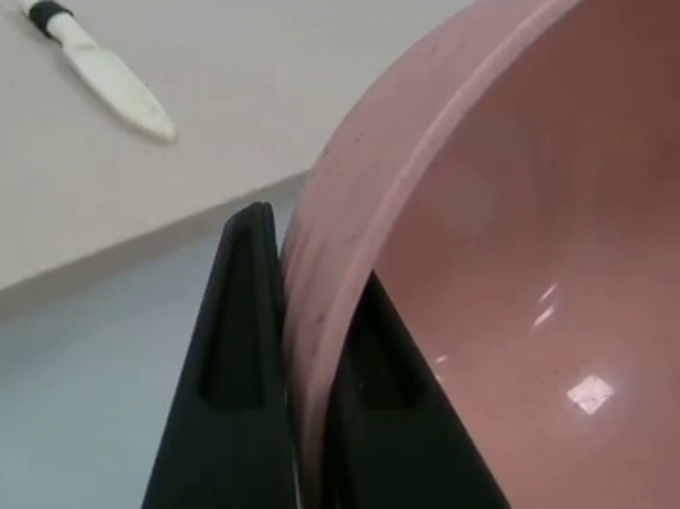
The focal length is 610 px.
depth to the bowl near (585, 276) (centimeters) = 17.3
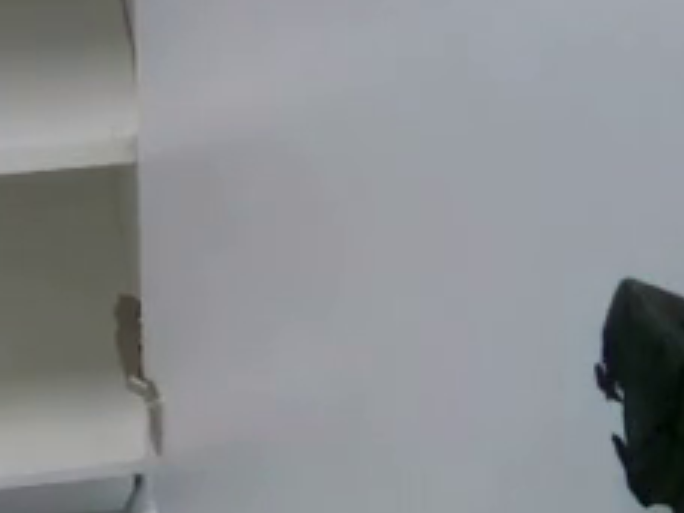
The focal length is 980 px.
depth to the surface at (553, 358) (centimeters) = 20.7
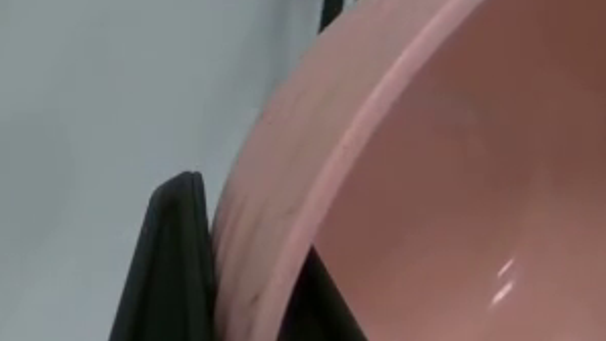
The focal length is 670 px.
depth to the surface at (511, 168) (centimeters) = 16.6
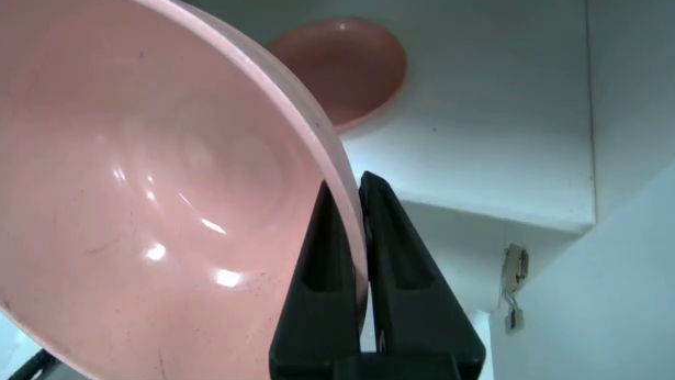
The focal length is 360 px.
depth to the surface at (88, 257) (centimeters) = 14.3
